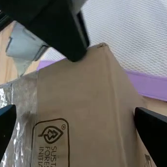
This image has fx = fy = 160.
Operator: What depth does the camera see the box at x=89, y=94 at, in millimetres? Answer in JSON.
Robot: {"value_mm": 94}
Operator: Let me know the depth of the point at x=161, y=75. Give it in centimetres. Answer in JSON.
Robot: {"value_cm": 20.1}
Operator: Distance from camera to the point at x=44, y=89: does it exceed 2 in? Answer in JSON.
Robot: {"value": true}
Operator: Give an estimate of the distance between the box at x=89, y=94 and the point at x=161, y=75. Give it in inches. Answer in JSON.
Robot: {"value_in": 5.5}
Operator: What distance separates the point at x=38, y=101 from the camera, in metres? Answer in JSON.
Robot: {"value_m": 0.108}
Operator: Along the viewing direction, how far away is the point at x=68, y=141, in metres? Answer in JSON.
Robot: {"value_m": 0.091}
